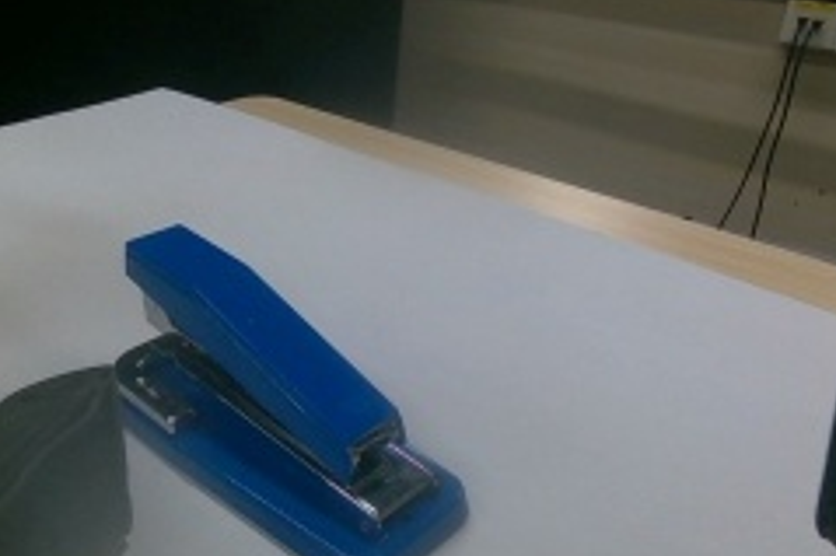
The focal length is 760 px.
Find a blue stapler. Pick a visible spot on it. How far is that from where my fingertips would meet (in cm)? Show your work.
Where the fingertips would meet: at (461, 389), depth ≈ 11.2 cm
Blue stapler: at (257, 407), depth ≈ 23.9 cm
Ahead = object depth - fingertip depth = 23.9 - 11.2 = 12.7 cm
Right of the fingertips ≈ -5.4 cm
Down from the fingertips ≈ 1.3 cm
Total distance = √(ahead² + right² + down²) = √(12.7² + (-5.4)² + 1.3²) = 13.9 cm
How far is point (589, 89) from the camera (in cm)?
148.4
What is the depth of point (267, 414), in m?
0.236
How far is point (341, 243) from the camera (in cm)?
39.2
